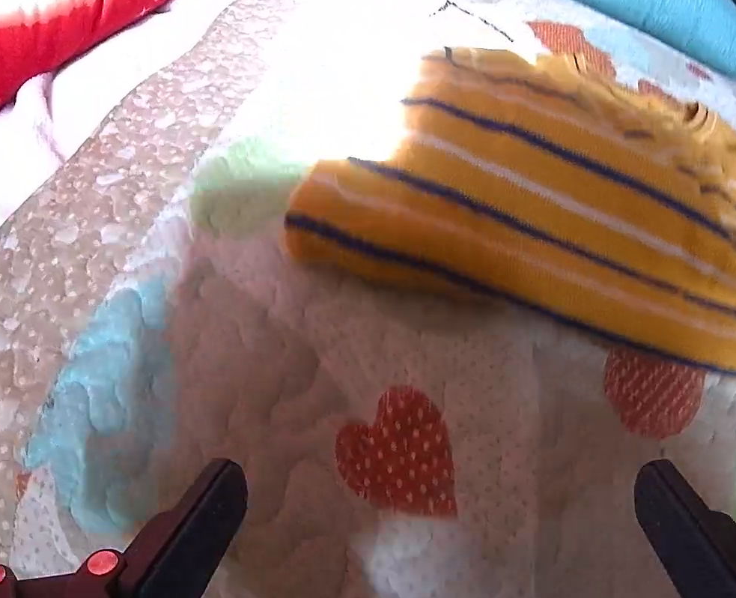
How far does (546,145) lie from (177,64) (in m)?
0.259

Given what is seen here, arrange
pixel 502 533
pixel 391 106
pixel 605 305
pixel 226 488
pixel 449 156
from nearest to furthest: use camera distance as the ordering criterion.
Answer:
1. pixel 226 488
2. pixel 502 533
3. pixel 605 305
4. pixel 449 156
5. pixel 391 106

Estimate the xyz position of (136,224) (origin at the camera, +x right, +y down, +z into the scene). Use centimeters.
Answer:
(-10.9, -3.5, 19.4)

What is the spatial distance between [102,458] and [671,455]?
21.5 centimetres

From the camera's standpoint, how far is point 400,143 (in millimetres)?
195

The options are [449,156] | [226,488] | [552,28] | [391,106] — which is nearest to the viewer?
[226,488]

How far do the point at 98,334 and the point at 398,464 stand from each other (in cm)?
12.3

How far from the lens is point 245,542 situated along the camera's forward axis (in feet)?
0.399

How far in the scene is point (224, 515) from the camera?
99mm

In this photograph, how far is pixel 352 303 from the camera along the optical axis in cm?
18.3

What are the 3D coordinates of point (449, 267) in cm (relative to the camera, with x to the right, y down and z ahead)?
(3.1, -1.2, 17.3)

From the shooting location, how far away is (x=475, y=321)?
0.602 feet

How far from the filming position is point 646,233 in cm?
18.2

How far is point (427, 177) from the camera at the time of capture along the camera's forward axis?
0.190m

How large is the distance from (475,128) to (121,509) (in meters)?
0.205

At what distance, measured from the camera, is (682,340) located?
0.168 metres

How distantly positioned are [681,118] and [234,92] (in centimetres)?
36.7

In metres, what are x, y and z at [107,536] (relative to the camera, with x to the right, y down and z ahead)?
(-0.086, 0.071, 0.114)

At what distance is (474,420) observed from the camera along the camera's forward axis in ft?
0.514

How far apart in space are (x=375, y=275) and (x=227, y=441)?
83mm

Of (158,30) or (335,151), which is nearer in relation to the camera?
(335,151)

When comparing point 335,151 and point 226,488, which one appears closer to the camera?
point 226,488

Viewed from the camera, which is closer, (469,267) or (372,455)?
(372,455)
